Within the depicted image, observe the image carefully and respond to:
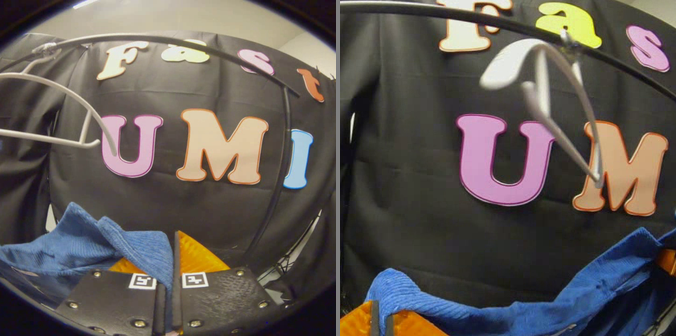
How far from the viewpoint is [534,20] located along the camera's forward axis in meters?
0.767

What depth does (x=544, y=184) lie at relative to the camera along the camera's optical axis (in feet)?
2.487

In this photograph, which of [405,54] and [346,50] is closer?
[346,50]

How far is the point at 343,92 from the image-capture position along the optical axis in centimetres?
63.3

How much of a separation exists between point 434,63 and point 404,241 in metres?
0.687

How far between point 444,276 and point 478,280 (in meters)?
0.117

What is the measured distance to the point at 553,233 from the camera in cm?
75.7

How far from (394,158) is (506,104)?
409mm

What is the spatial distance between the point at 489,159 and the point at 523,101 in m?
0.221

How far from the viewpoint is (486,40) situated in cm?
76.3

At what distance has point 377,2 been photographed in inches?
7.40

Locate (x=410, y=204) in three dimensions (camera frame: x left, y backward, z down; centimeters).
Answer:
(30.7, -76.5, 13.3)

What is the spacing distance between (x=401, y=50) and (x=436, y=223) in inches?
27.10

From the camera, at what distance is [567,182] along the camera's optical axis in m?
0.754

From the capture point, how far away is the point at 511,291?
2.505 ft

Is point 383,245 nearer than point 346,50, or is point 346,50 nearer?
point 346,50

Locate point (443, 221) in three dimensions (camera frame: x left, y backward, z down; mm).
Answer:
(195, -762, 188)

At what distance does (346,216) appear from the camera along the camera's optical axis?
2.479ft

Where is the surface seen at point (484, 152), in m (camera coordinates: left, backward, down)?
(0.069, -0.755, -0.051)

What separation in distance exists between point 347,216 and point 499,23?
2.786 ft
